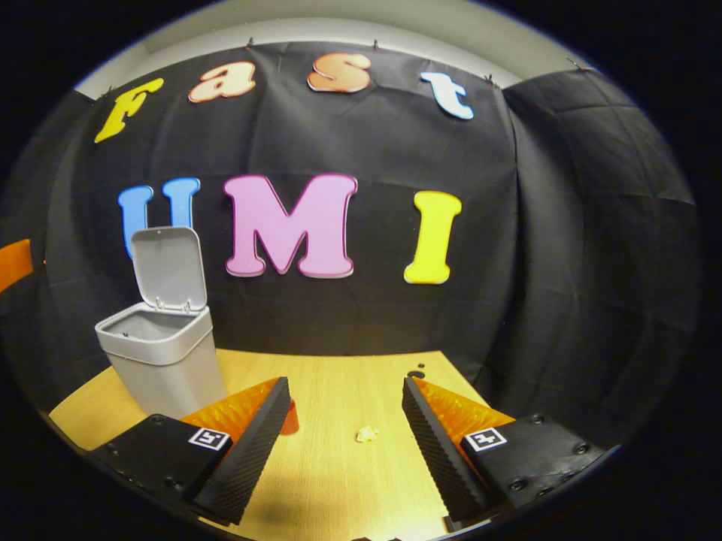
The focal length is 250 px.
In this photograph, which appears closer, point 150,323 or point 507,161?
point 150,323

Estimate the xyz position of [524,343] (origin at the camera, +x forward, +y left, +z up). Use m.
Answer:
(0.721, -0.639, -0.304)

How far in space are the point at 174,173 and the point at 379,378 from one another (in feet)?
2.99

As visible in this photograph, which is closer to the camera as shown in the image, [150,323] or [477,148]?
[150,323]

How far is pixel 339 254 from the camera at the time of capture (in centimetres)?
64.4

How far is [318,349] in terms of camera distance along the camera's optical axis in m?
0.73

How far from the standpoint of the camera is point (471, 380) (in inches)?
35.43

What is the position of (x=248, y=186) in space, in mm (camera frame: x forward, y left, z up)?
(543, 290, 255)

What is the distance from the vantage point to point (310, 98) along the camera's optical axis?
0.51m

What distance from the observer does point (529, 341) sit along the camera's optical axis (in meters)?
0.70

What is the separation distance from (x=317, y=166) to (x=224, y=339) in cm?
66.7

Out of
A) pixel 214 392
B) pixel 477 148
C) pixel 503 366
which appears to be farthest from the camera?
pixel 503 366

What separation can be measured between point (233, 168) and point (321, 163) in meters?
0.24

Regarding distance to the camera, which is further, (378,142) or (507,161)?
(507,161)

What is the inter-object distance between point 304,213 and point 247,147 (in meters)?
0.28

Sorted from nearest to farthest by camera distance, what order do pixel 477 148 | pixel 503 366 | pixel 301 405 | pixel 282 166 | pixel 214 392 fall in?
pixel 214 392 → pixel 301 405 → pixel 282 166 → pixel 477 148 → pixel 503 366

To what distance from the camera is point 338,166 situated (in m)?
0.58

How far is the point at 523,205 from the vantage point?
725 mm

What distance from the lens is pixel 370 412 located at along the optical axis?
0.47 m

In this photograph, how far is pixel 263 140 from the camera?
0.52 meters

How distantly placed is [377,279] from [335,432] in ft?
1.55

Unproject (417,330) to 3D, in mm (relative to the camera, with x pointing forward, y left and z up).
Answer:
(766, -192, -226)

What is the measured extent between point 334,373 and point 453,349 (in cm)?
47.1
